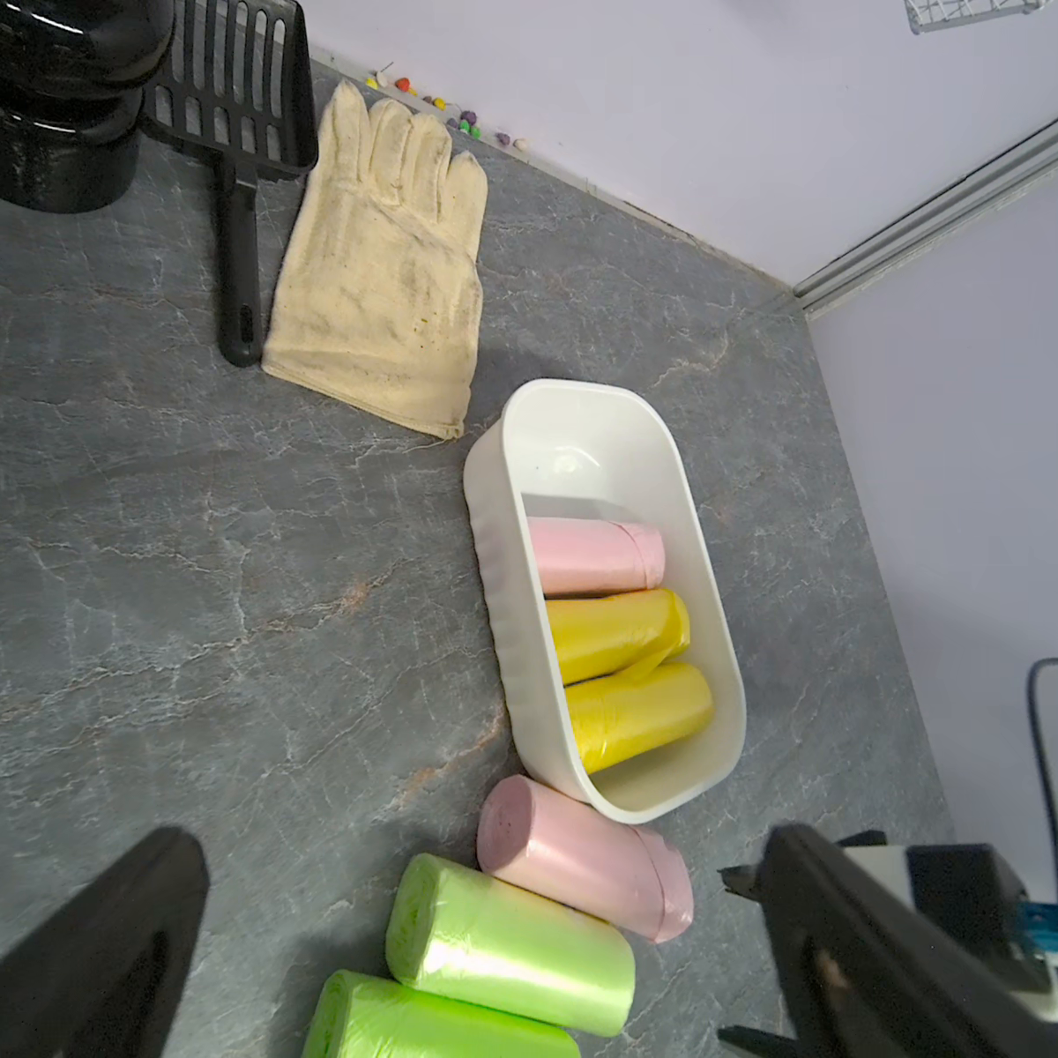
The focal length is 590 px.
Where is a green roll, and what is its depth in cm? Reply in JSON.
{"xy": [490, 945], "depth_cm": 27.3}
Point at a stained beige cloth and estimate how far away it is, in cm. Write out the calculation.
Location: (378, 288)
Endpoints: (293, 233), (479, 283)
Apparent span = √((479 - 293)² + (283 - 233)²) = 193 px
Physical span ≈ 13.5 cm
Distance = focal length × physical span / apparent span = 590 × 13.5 / 193 = 41.3 cm
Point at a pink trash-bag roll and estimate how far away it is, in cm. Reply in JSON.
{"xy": [548, 846], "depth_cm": 30.0}
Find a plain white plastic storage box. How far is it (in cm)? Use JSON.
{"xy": [578, 453], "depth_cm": 46.2}
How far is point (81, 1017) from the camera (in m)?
0.07
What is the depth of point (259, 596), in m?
0.30
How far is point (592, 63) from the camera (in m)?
0.49
